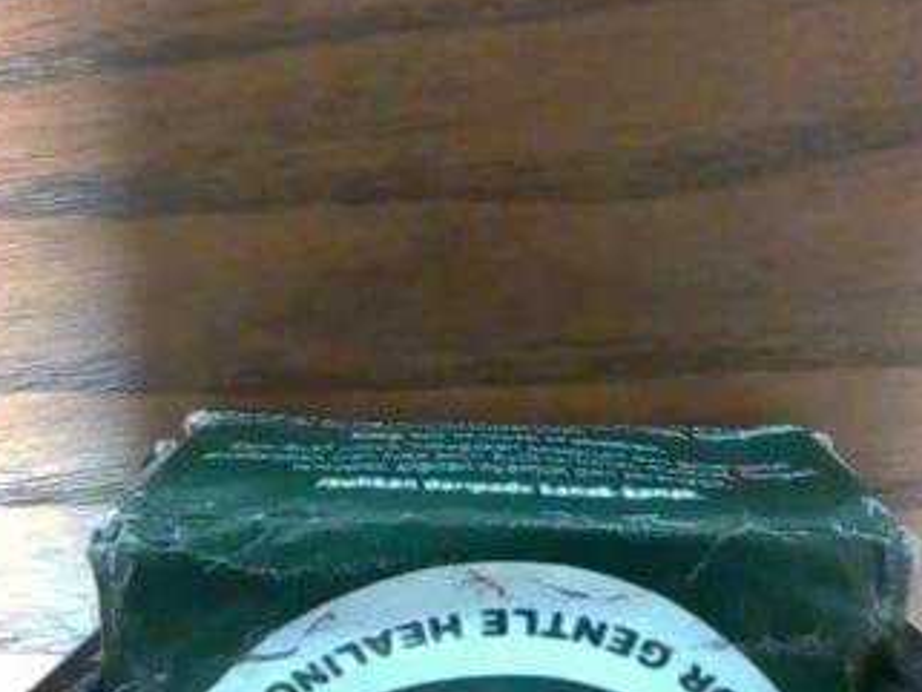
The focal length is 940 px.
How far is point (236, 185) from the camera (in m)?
0.090
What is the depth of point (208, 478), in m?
0.074
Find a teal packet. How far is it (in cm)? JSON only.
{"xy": [498, 641], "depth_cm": 6.9}
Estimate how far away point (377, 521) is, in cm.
6.9
